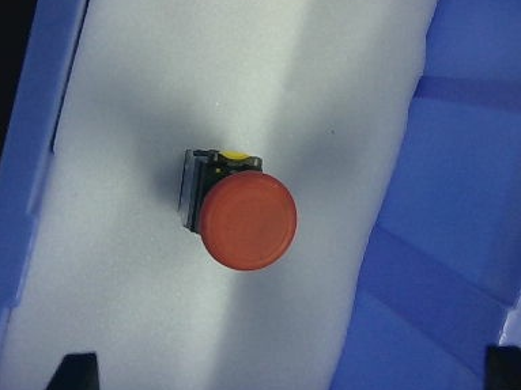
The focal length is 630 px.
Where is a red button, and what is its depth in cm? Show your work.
Pixel: (248, 219)
Opposite edges: (204, 242), (291, 199)
Span in pixels = √((291 - 204)² + (242 - 199)²) = 97 px
Physical span ≈ 3.7 cm
Distance from the camera = focal length · physical span / span in pixels = 630 · 3.7 / 97 = 24.0 cm
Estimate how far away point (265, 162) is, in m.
0.320
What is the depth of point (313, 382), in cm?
34.3
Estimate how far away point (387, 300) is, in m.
0.315
